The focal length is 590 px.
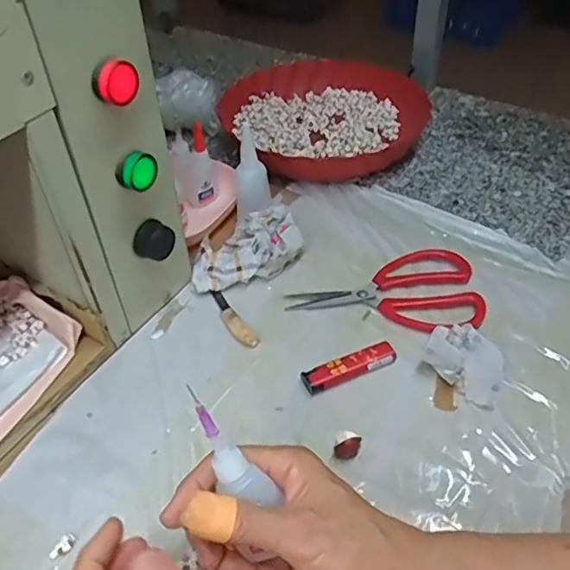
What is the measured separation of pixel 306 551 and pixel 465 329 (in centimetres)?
22.8

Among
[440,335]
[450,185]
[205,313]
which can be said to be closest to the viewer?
[440,335]

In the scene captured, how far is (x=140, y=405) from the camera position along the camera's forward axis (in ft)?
1.48

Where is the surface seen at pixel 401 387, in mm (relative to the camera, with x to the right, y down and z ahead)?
(89, 79, 451)

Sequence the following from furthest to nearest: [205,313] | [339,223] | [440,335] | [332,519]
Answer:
[339,223] → [205,313] → [440,335] → [332,519]

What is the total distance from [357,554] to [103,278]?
27.5cm

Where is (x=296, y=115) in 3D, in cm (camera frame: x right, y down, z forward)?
(1.6, -22.7, 78.4)

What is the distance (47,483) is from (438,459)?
27.2 cm

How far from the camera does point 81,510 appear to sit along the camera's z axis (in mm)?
389

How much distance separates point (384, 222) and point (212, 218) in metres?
0.18

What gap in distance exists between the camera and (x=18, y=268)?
496mm

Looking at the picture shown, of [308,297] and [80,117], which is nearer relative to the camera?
[80,117]

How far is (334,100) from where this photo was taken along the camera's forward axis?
2.634 ft

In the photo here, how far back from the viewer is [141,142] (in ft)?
1.40

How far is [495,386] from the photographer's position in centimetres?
43.7

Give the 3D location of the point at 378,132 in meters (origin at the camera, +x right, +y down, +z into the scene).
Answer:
(0.119, -0.193, 0.745)

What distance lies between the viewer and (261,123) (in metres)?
0.75

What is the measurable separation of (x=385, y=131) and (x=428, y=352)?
1.276ft

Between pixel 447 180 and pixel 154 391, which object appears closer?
pixel 154 391

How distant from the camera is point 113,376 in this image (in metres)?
0.47

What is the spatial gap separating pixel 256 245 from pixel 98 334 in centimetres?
16.6

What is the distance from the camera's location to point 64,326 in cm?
46.7

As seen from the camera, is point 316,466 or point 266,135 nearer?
point 316,466
